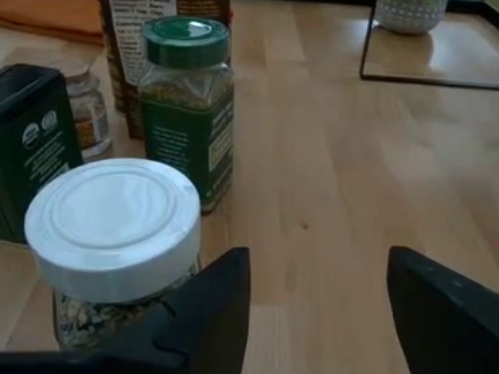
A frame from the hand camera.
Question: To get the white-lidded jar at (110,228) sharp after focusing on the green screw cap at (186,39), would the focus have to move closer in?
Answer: Yes.

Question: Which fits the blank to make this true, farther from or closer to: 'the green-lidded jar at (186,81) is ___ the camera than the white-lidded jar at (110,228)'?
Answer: Farther from.

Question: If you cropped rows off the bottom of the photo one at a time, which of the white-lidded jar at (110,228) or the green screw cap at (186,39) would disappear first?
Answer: The white-lidded jar.

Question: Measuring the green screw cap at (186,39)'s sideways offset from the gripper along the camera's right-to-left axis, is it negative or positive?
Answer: Positive.

